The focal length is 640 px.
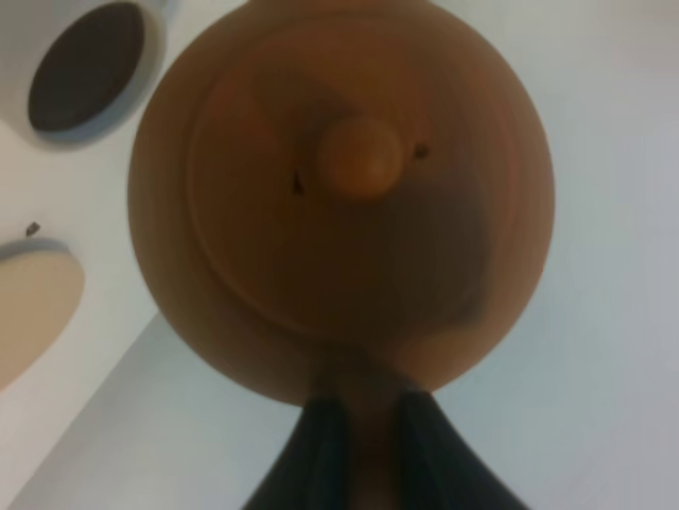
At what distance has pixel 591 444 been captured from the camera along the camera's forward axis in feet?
1.520

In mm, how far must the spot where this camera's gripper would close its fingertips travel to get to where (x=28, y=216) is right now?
209

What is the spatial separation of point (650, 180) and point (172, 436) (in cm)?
38.4

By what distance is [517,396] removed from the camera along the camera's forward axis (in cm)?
46.4

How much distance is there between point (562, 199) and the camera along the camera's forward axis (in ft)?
1.425

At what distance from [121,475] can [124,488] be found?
0.035 feet

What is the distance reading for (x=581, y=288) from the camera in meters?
0.445

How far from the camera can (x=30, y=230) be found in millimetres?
277

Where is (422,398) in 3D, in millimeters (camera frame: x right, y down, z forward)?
(15, 24, 111)

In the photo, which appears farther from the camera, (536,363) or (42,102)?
(536,363)

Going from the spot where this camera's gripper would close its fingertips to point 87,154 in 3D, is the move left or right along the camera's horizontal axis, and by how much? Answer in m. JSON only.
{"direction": "left", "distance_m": 0.113}

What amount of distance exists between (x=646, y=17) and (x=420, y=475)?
39.7 cm

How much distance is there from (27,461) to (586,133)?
17.77 inches

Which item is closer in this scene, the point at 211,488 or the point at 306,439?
the point at 306,439

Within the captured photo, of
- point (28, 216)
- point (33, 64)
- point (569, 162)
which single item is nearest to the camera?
point (33, 64)

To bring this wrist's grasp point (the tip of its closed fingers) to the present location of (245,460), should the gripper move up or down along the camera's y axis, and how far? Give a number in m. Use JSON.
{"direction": "down", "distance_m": 0.121}

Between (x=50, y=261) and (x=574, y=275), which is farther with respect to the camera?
(x=574, y=275)

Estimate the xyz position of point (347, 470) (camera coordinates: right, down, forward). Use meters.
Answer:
(0.002, 0.033, 0.102)

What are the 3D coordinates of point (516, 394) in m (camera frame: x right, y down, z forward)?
(0.129, 0.097, 0.464)

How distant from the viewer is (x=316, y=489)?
84 mm

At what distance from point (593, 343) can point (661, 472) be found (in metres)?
0.106

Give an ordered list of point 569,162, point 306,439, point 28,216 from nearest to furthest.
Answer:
point 306,439 < point 28,216 < point 569,162

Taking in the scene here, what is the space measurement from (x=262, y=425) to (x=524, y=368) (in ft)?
0.646

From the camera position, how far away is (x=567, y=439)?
465 mm

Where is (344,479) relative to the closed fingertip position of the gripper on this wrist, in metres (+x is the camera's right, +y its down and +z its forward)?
(-0.004, 0.003, -0.020)

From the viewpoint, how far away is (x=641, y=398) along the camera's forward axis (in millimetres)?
452

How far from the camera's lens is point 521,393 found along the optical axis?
0.464 meters
